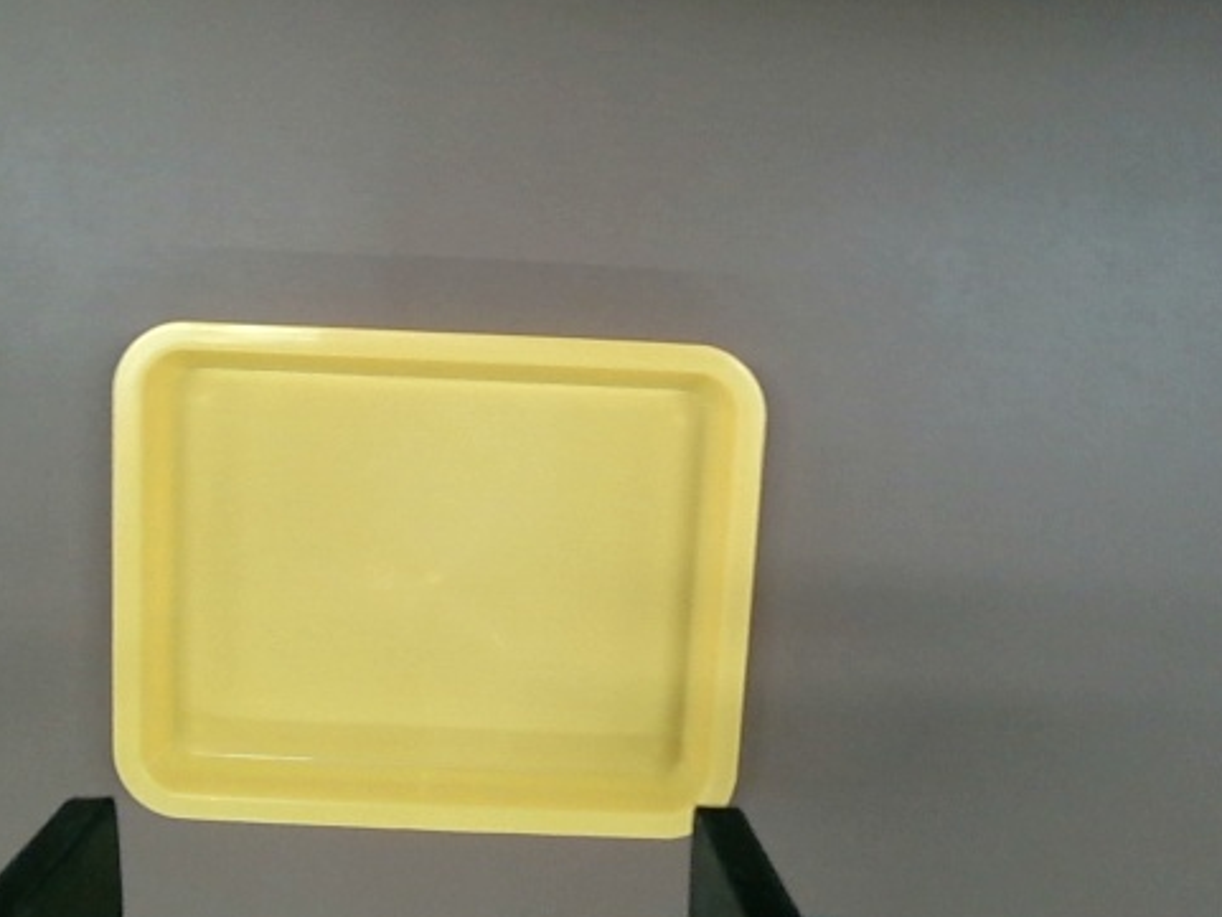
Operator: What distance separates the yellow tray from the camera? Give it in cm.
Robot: I'd say 53.7 cm.
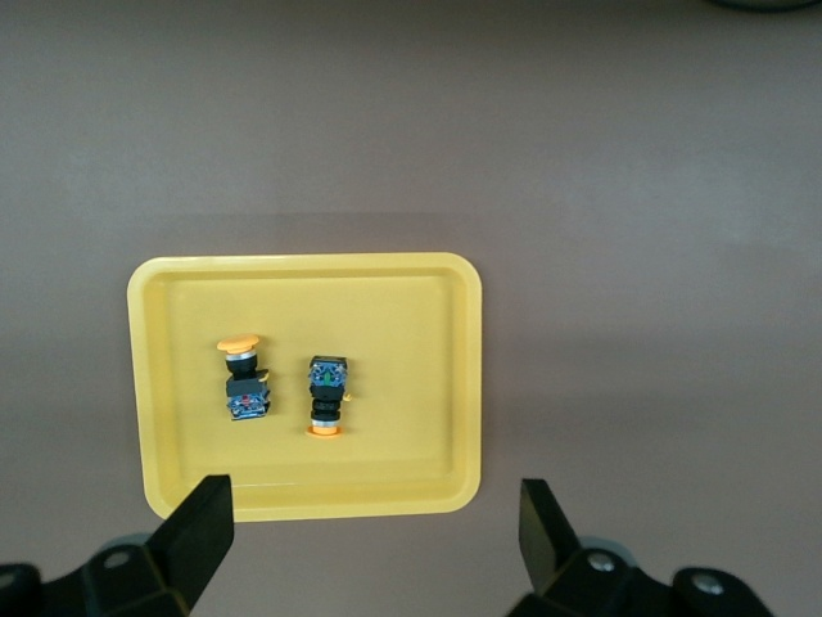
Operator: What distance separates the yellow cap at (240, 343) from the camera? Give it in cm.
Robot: I'd say 46.6 cm.
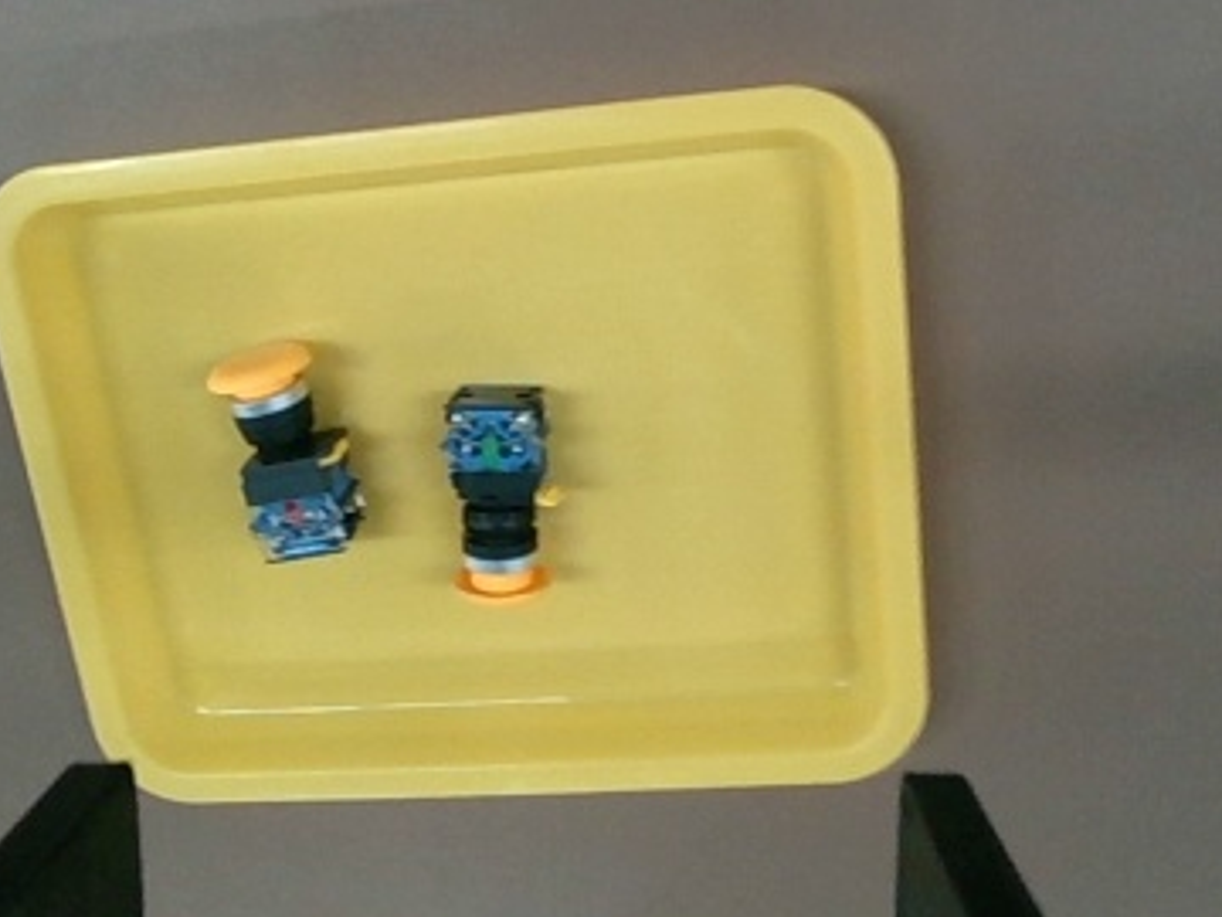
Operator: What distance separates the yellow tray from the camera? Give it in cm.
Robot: I'd say 47.8 cm.
